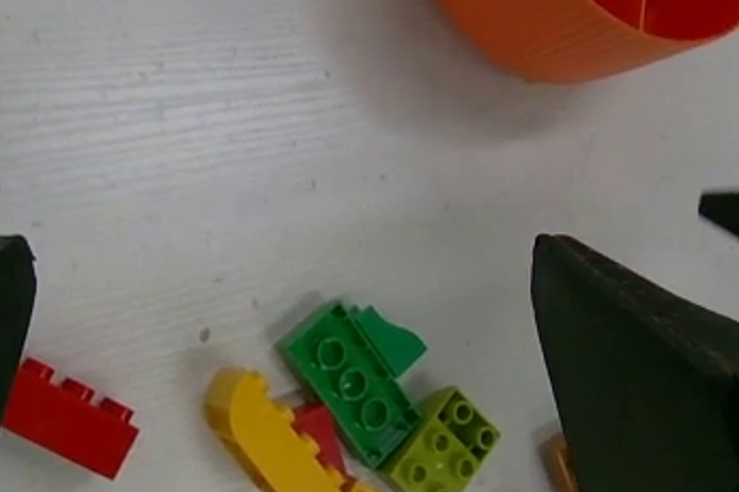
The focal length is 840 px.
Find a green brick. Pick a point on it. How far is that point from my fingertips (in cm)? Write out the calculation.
Where the fingertips would meet: pixel (275, 254), depth ≈ 14.9 cm
Green brick: pixel (329, 353), depth ≈ 34.7 cm
Ahead = object depth − fingertip depth = 34.7 − 14.9 = 19.8 cm
Right of the fingertips ≈ 1.5 cm
Down from the fingertips ≈ 6.3 cm
Straight-line distance = √(ahead² + right² + down²) = √(19.8² + 1.5² + 6.3²) = 20.8 cm
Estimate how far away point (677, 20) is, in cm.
38.4
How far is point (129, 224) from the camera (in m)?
0.332
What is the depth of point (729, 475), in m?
0.080
